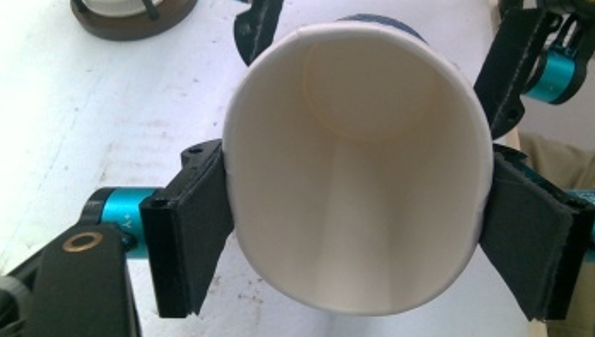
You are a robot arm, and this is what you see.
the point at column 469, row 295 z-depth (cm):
20
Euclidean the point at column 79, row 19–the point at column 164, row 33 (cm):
7
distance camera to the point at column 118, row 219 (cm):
8
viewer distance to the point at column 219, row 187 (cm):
9
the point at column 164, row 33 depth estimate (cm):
31
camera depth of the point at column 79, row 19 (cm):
31
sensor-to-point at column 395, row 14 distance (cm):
30
